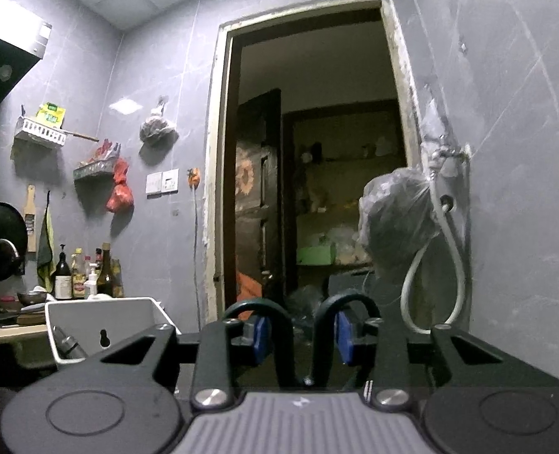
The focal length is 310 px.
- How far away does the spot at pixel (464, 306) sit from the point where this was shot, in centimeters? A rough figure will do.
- approximately 73 cm
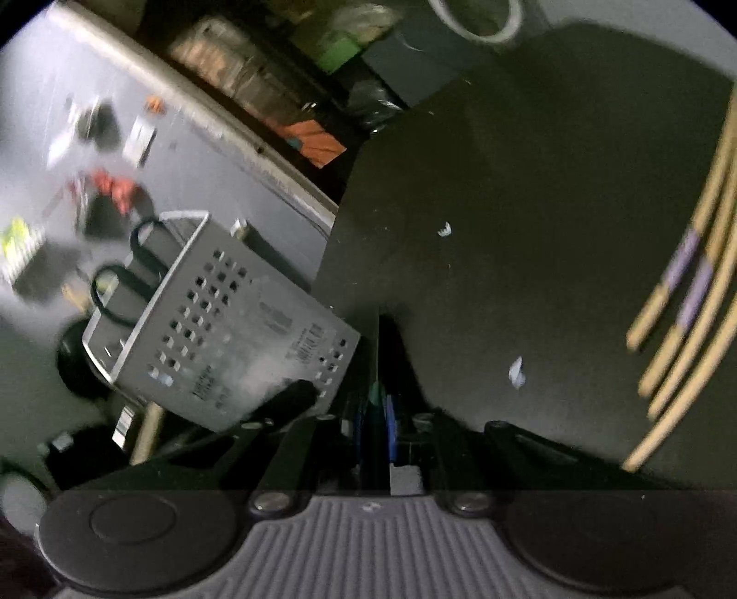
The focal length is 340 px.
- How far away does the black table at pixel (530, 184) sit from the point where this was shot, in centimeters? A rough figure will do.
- approximately 23 cm
